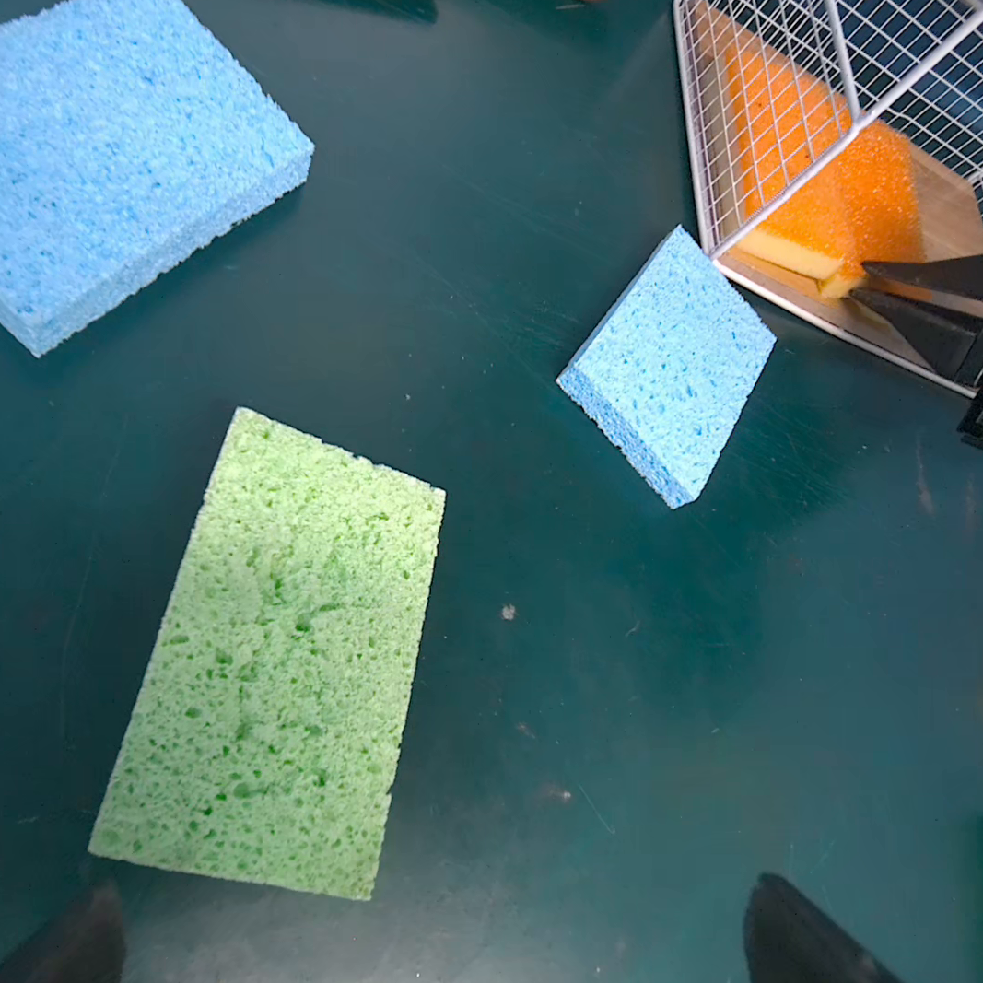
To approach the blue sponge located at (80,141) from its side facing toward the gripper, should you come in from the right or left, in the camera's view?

right

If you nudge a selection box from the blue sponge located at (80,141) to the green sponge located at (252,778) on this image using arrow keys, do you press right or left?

right

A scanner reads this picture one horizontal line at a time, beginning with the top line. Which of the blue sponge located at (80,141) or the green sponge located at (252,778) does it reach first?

the blue sponge

